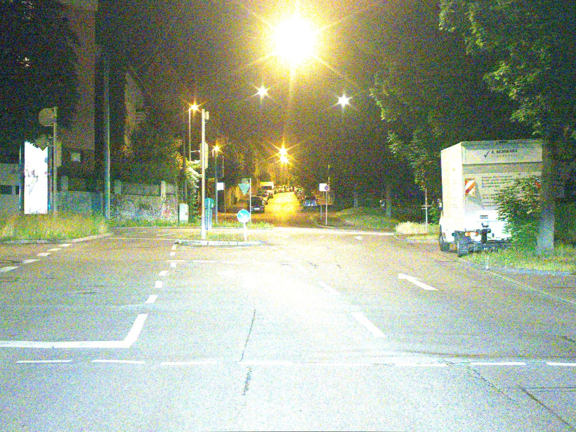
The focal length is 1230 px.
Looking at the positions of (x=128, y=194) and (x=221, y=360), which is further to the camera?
(x=128, y=194)

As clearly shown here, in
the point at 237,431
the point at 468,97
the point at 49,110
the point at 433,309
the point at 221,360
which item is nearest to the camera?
the point at 237,431

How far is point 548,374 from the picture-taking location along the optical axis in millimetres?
10904

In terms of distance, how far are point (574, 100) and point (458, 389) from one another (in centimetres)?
1762

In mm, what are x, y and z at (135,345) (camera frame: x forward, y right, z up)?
(12823, -1581, -1337)

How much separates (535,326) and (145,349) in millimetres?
5334

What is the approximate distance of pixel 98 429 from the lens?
8.20 metres

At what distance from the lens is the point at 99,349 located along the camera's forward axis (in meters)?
12.5

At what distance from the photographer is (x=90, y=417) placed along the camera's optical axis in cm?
864

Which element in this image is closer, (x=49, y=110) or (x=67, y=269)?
(x=67, y=269)

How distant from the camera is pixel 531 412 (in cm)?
905

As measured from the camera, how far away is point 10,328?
14326 millimetres

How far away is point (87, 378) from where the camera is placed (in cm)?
1043

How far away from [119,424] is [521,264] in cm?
1885

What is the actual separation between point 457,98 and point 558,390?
32.9 m

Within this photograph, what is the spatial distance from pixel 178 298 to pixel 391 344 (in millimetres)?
6121

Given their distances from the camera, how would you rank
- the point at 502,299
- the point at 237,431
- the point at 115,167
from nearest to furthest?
the point at 237,431 → the point at 502,299 → the point at 115,167

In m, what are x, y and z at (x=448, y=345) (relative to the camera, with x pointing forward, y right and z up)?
(13.24, 1.72, -1.38)

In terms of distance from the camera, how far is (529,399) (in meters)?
9.58

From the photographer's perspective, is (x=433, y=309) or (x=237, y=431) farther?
(x=433, y=309)

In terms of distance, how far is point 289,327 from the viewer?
14.9 m

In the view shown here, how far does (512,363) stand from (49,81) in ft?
132

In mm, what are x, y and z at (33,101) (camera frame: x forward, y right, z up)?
(48875, -10067, 4488)
